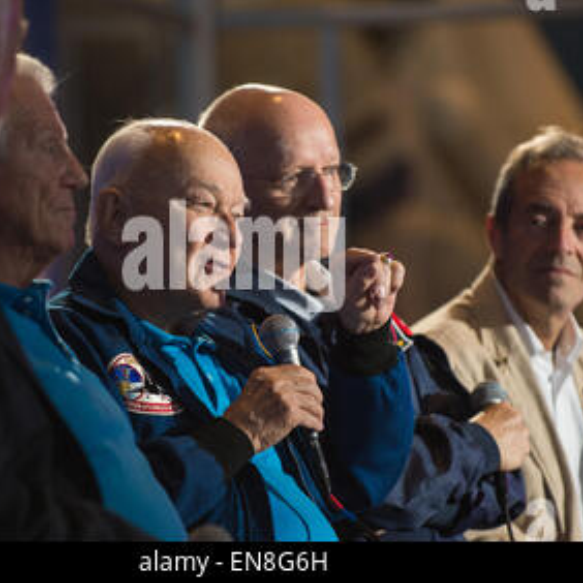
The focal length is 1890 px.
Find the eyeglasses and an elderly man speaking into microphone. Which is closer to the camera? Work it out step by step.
Eyeglasses: at (311, 174), depth ≈ 315.6 cm
Elderly man speaking into microphone: at (180, 364), depth ≈ 286.5 cm
Compare the depths: 286.5 < 315.6
Answer: elderly man speaking into microphone
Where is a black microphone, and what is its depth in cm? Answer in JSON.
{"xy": [288, 354], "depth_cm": 296.0}
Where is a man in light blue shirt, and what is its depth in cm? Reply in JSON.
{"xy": [13, 265], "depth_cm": 254.7}
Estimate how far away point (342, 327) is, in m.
3.031
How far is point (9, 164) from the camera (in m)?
2.550
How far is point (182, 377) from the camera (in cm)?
285.1
